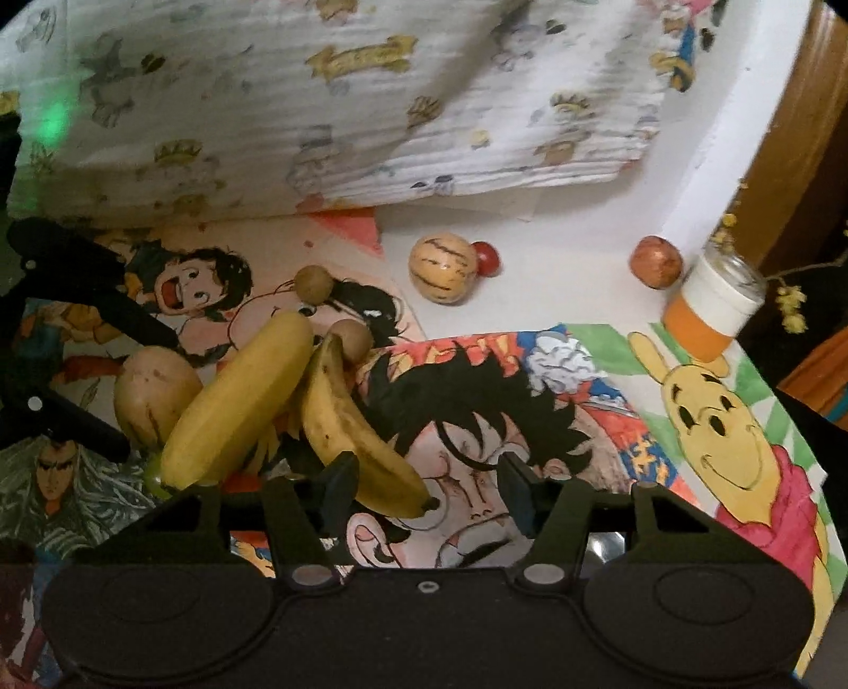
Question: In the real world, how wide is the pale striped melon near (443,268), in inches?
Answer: 2.0

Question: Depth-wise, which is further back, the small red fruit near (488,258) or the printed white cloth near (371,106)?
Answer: small red fruit

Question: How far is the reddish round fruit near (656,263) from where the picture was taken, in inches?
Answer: 15.8

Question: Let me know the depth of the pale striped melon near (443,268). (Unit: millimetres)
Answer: 274

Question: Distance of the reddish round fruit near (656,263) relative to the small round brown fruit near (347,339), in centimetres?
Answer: 37.5

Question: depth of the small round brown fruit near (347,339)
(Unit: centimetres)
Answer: 23.4

